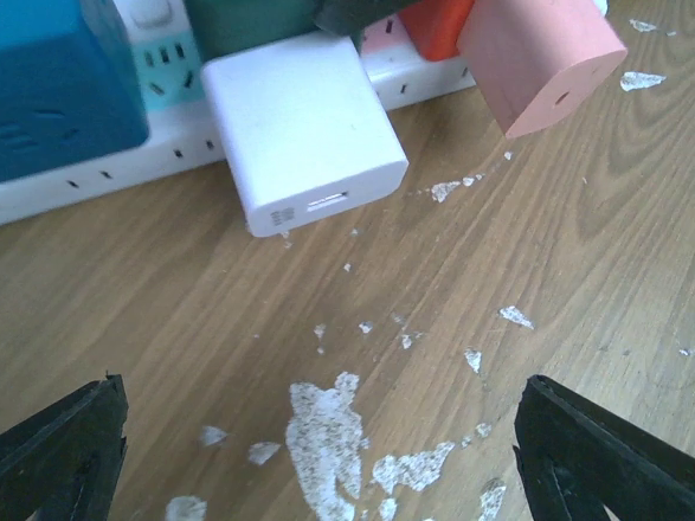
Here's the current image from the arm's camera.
Q1. Which is horizontally closer to the left edge of the image, the white charger at column 304, row 130 or the pink block at column 541, row 53?
A1. The white charger

Q2. Turn the picture a quarter turn counterclockwise: would the pink block at column 541, row 53 be below or above the white charger at column 304, row 130?
A2. Above

